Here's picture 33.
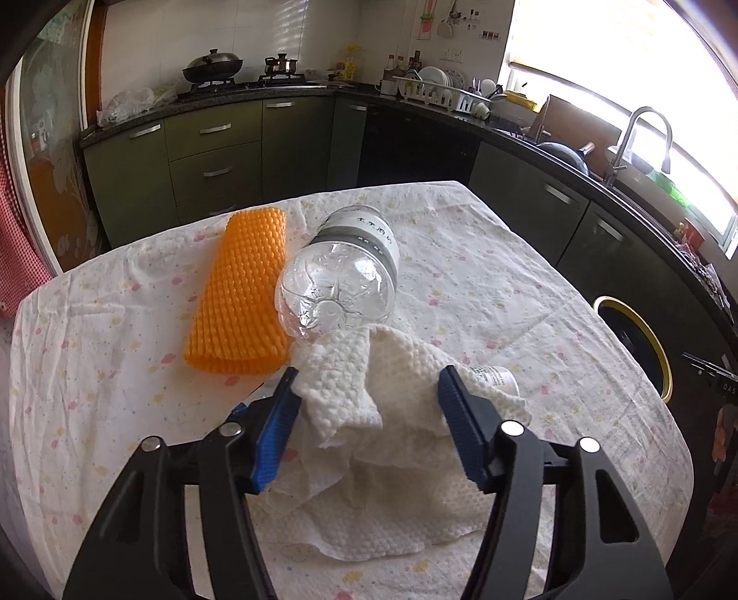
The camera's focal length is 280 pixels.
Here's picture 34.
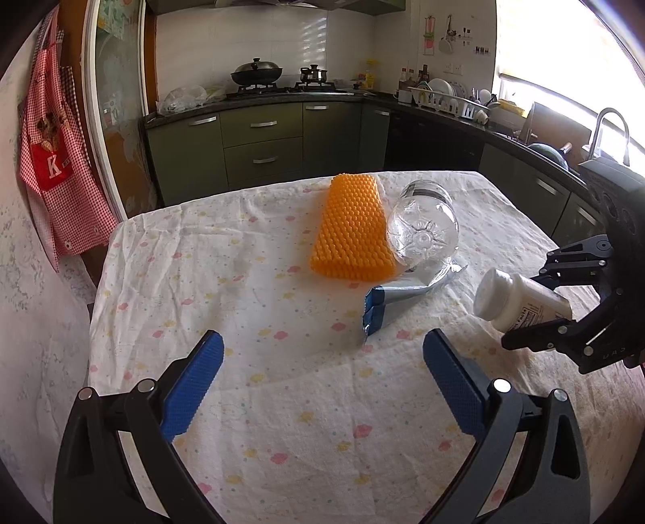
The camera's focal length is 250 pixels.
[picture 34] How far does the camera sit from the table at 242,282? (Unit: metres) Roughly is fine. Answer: about 0.19 m
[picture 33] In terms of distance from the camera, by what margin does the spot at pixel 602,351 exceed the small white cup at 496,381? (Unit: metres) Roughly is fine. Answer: about 0.08 m
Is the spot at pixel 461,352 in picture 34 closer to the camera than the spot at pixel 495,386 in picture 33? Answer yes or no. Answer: no
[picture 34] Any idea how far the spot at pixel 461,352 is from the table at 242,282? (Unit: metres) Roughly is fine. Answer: about 0.18 m
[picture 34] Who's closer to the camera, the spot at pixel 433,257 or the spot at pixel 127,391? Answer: the spot at pixel 127,391
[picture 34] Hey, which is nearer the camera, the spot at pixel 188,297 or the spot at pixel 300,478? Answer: the spot at pixel 300,478
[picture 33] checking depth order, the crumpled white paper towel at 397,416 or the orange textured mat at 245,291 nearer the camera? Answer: the crumpled white paper towel
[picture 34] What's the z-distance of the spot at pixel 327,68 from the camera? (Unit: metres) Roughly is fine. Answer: about 1.40 m
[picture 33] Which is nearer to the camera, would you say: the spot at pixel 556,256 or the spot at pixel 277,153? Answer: the spot at pixel 556,256
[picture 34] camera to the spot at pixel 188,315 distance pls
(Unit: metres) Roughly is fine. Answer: about 0.17 m
